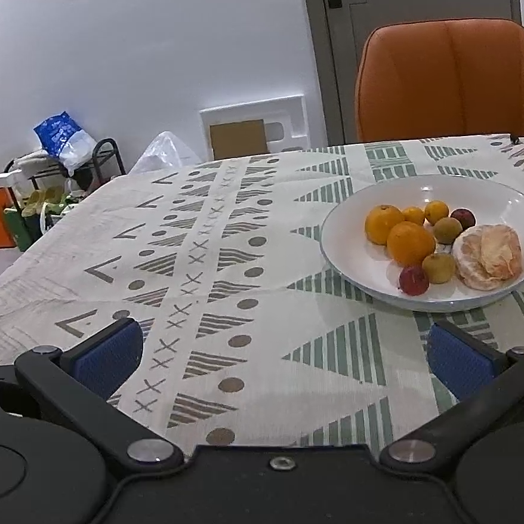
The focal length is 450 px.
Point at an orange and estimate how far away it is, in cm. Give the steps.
Location: (410, 243)
Opposite edges: (394, 225), (423, 258)
Apparent size = sqrt((423 - 394)^2 + (258 - 225)^2) = 44 px
Real size: about 3.8 cm
Depth = focal length * real size / apparent size = 450 * 3.8 / 44 = 38.9 cm
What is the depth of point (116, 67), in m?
1.86
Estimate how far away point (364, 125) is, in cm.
80.8
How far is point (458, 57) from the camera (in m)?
0.84
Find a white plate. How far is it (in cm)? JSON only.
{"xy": [344, 221], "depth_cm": 42.2}
